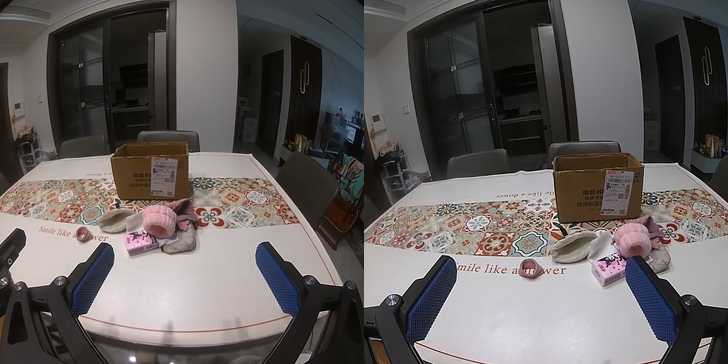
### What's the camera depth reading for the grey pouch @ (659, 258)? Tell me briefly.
That's 345 millimetres.

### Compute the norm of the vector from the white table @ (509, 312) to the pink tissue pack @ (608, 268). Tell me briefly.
199 millimetres

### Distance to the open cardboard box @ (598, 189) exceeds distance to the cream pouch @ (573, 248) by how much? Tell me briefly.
The gap is 85 millimetres.

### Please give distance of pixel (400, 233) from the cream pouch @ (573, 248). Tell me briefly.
roughly 596 millimetres

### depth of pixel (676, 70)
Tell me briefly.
Around 2315 millimetres.

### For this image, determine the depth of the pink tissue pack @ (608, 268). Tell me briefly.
347 millimetres.

